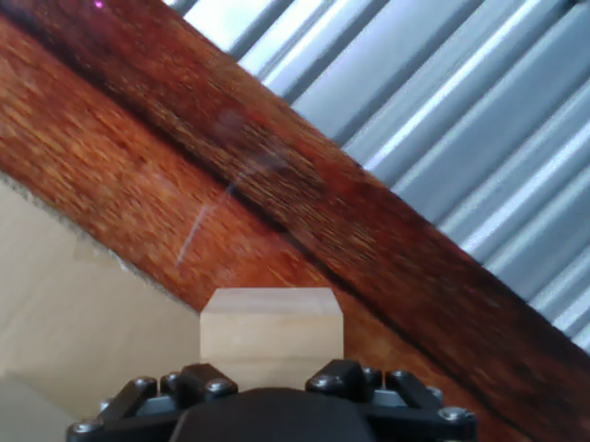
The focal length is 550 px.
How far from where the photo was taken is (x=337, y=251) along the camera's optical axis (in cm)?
33.1

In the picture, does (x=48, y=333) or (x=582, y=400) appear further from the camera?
(x=582, y=400)

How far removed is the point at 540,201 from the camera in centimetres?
33.3

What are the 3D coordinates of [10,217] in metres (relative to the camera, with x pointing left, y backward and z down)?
(0.163, -0.315, -0.002)

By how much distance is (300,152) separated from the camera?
0.321 meters

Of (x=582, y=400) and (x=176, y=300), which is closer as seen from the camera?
(x=176, y=300)

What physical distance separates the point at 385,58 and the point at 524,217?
125 mm

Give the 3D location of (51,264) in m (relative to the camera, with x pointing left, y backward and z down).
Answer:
(0.141, -0.320, 0.025)

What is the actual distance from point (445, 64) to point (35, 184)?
0.801 feet

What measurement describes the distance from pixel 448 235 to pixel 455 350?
7.2 cm

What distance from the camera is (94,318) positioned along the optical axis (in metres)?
0.325

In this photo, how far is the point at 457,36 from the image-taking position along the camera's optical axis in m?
0.315

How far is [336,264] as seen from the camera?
13.09 inches

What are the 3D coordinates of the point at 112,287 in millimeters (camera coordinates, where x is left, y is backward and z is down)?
(107, -324, 39)

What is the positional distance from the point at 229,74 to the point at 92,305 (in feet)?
0.511

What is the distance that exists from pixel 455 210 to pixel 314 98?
0.106 meters

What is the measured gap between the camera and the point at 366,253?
1.090 feet

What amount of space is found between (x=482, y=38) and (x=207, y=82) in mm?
157

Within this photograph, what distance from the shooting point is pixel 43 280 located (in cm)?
32.1

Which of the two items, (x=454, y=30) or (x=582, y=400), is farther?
(x=582, y=400)

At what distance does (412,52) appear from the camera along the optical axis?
12.43 inches
